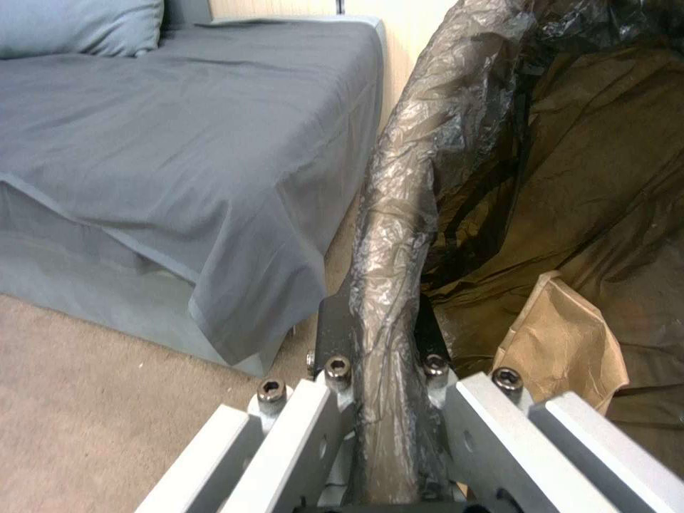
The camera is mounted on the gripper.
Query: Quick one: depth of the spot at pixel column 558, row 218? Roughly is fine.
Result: From where the picture was taken, the spot at pixel column 558, row 218 is about 8 inches away.
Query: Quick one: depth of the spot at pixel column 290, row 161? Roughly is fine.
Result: From where the picture was taken, the spot at pixel column 290, row 161 is about 18 inches away.
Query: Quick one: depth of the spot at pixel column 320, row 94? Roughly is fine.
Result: From where the picture was taken, the spot at pixel column 320, row 94 is about 23 inches away.
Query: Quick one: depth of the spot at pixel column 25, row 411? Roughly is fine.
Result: From where the picture was taken, the spot at pixel column 25, row 411 is about 22 inches away.
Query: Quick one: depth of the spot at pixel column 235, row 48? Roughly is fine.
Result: From where the picture was taken, the spot at pixel column 235, row 48 is about 31 inches away.
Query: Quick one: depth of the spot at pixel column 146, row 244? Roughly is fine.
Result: From where the picture was taken, the spot at pixel column 146, row 244 is about 17 inches away.
